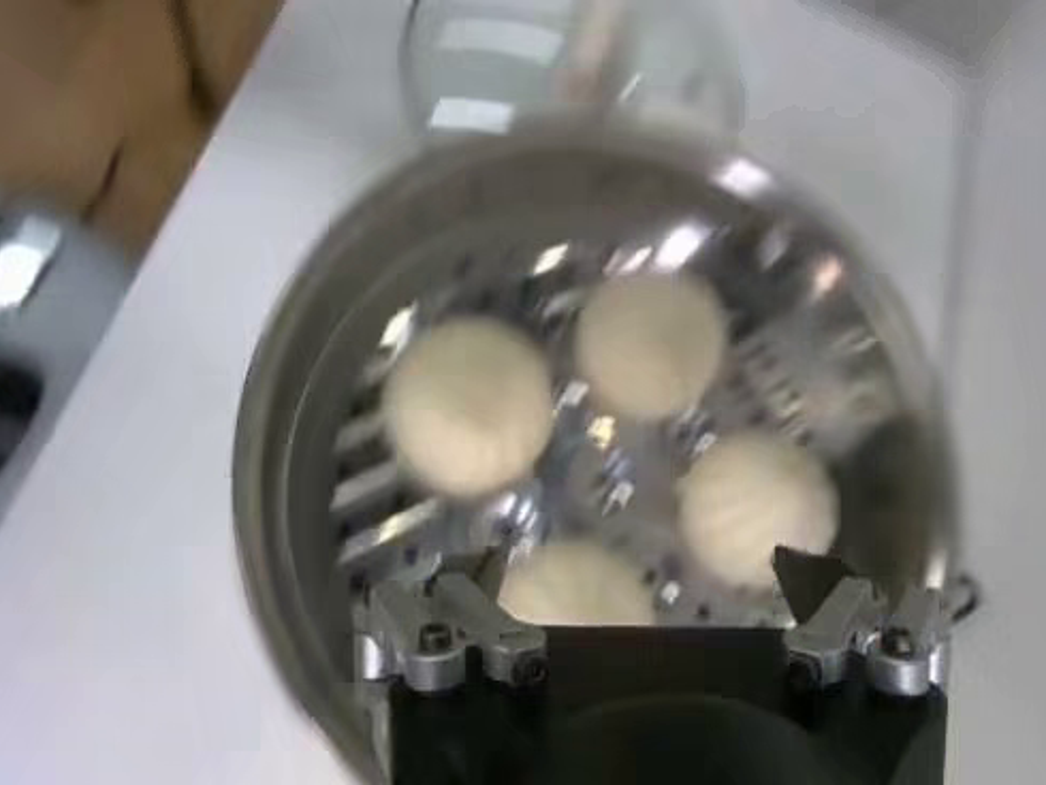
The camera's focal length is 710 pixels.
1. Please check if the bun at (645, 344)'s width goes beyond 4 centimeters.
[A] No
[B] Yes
B
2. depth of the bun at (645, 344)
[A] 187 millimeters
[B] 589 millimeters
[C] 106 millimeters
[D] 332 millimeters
D
